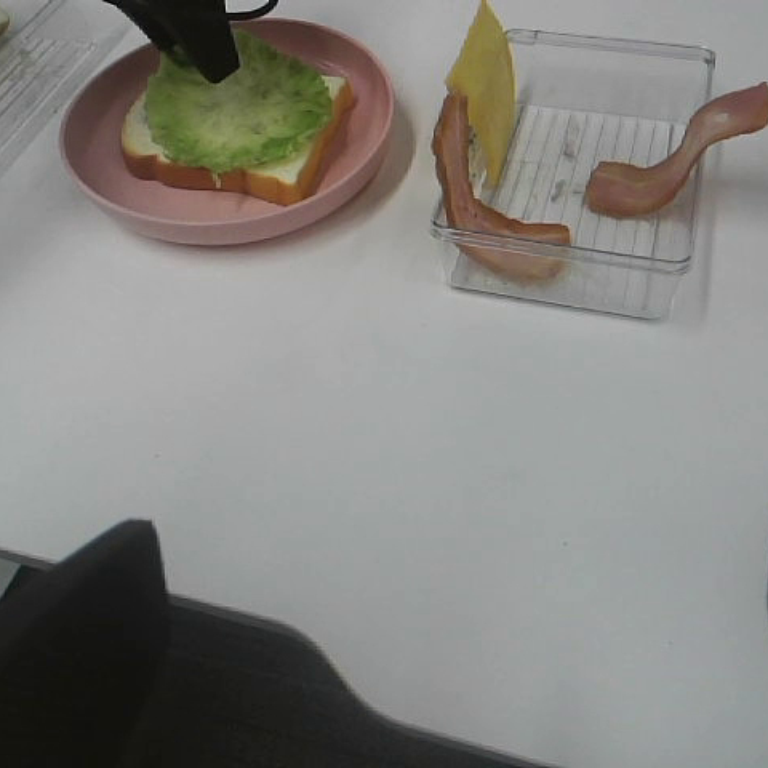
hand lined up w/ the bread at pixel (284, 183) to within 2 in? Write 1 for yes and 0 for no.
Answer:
0
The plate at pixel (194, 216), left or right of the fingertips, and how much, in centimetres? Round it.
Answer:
15 cm left
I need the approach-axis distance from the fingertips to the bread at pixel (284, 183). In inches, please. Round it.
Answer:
14 in
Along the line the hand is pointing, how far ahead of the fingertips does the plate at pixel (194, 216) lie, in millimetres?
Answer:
372 mm
